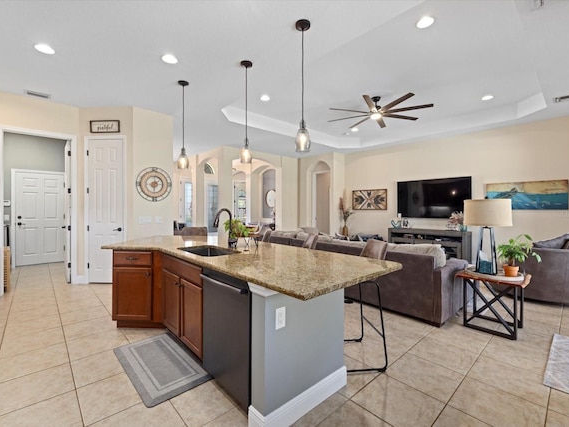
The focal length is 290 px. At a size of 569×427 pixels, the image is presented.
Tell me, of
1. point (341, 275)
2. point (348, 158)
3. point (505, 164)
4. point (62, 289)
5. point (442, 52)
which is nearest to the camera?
point (341, 275)

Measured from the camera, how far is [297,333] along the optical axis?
1.74 metres

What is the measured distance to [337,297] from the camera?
2.04m

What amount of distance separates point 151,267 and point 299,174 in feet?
21.8

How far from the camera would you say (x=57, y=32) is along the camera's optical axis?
2.61 meters

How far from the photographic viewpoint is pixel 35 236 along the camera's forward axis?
6025 mm

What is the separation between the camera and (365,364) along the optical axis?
92.2 inches

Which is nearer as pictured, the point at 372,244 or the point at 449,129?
the point at 372,244

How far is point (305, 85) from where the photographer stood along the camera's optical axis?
14.3 feet

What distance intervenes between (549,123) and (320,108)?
3.93 m

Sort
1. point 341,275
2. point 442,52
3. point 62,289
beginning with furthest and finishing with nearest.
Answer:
point 62,289 → point 442,52 → point 341,275

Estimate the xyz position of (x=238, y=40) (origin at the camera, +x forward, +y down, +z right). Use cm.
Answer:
(275, -164, -44)

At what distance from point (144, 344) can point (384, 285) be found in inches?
103

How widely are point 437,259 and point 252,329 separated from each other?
231cm

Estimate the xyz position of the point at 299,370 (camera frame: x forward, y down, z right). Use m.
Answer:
(1.76, 0.95, 0.09)

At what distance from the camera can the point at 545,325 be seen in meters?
3.17

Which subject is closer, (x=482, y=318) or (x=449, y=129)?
(x=482, y=318)

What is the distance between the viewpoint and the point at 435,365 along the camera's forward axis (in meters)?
2.35

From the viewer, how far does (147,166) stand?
4.69 meters

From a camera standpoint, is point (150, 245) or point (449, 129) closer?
point (150, 245)

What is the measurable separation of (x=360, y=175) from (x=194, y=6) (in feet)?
20.5

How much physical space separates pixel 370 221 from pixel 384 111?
3746mm

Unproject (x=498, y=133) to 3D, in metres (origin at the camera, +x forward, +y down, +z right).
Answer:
(5.67, -1.54, 4.11)
